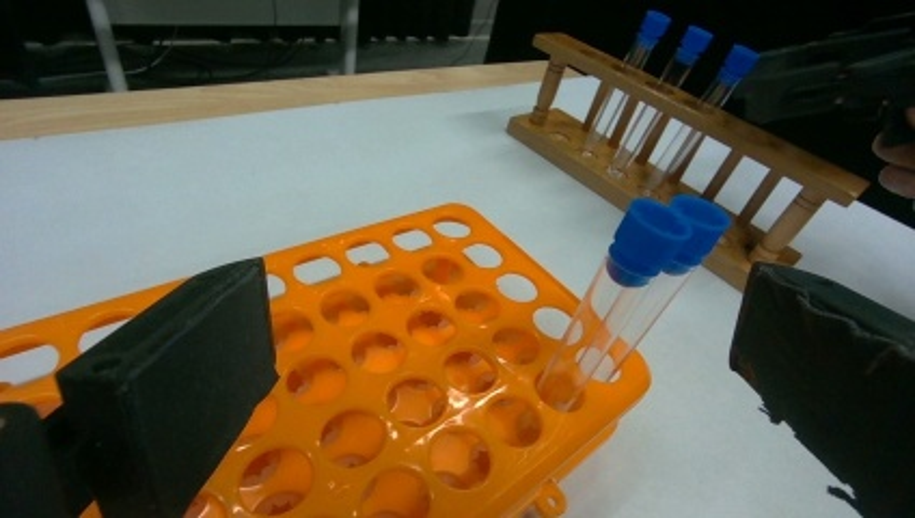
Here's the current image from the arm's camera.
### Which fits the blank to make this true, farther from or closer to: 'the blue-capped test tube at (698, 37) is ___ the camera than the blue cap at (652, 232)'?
farther from

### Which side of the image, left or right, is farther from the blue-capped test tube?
left

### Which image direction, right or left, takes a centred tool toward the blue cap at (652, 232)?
right

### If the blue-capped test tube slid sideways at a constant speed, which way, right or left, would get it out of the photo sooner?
right

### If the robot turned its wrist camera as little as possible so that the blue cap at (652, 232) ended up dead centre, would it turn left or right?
right

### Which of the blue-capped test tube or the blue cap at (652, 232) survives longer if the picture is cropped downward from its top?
the blue cap

